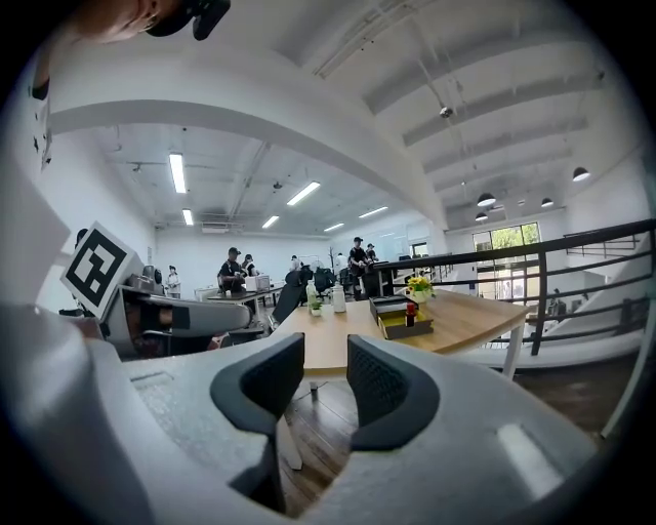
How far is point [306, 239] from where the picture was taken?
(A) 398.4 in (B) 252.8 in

(B) 252.8 in

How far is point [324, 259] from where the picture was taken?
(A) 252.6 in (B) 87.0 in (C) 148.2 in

(A) 252.6 in

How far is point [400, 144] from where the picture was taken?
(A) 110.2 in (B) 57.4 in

(A) 110.2 in

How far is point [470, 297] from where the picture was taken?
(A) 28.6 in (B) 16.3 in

(A) 28.6 in

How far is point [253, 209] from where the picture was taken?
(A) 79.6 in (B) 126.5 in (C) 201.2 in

(C) 201.2 in

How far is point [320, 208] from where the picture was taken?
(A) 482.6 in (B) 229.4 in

(B) 229.4 in

